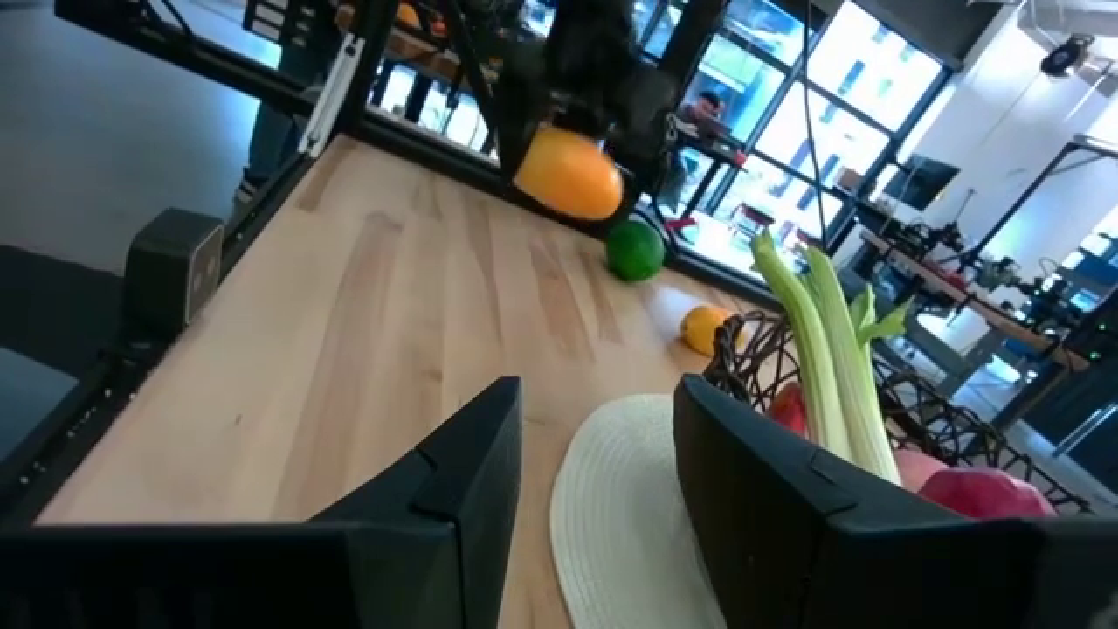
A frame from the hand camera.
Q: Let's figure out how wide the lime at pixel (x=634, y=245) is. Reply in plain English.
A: Measured across, the lime at pixel (x=634, y=245) comes to 67mm.
